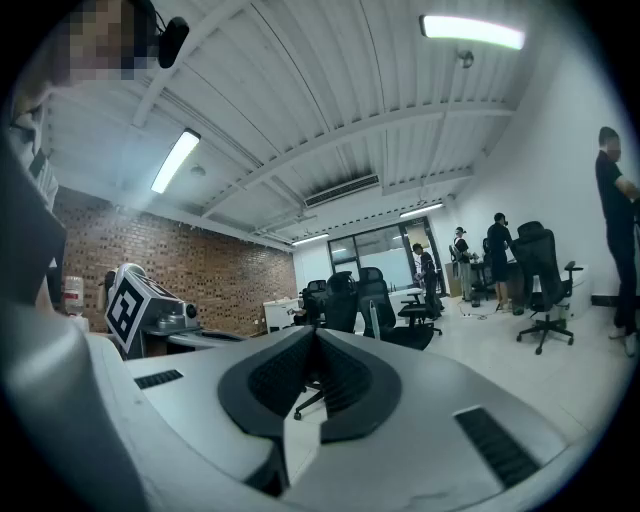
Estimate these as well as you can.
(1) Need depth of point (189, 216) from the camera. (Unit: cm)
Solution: 230.3
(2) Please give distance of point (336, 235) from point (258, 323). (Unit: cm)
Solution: 350.3
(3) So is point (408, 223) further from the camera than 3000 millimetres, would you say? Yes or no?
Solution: yes
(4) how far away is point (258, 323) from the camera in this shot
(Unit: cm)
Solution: 336.7
